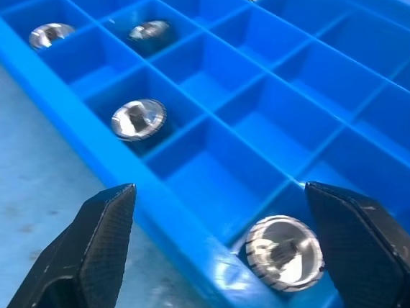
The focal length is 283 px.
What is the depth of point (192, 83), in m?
0.211
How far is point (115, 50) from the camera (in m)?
0.197
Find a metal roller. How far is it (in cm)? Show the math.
Pixel: (280, 252)
Edge pixels: (255, 224), (314, 284)
Size in the image = sqrt((314 - 255)^2 + (284 - 224)^2) = 84 px
True size: about 3.7 cm
Distance from the camera = focal length * true size / size in the image = 283 * 3.7 / 84 = 12.5 cm
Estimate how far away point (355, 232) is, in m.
0.072
